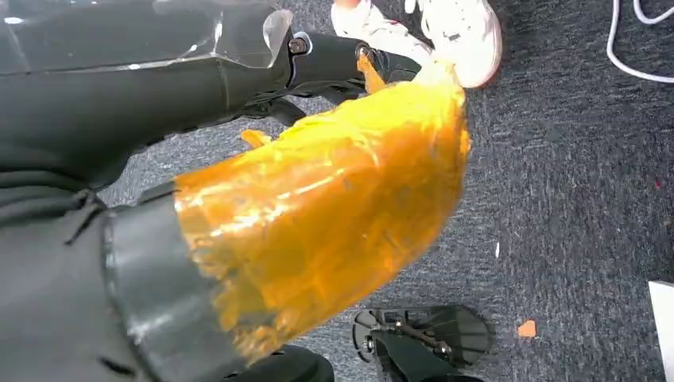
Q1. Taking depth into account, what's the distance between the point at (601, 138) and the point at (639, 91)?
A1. 3.3 in

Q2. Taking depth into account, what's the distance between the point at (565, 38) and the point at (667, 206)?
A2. 12.1 in

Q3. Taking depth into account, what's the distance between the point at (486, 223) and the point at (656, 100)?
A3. 11.9 in

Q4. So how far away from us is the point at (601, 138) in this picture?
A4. 21.0 in

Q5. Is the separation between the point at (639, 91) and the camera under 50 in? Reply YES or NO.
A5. YES

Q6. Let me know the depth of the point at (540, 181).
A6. 22.1 in

